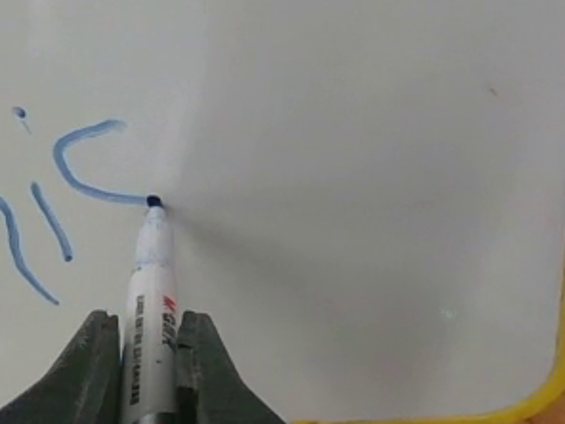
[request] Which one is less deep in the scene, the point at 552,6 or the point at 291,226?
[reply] the point at 552,6
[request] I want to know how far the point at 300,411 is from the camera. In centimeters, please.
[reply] about 22.7 cm
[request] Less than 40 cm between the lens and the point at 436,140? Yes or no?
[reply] yes
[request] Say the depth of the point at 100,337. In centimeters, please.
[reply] about 12.5 cm
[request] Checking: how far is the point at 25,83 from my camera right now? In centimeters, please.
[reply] about 17.1 cm
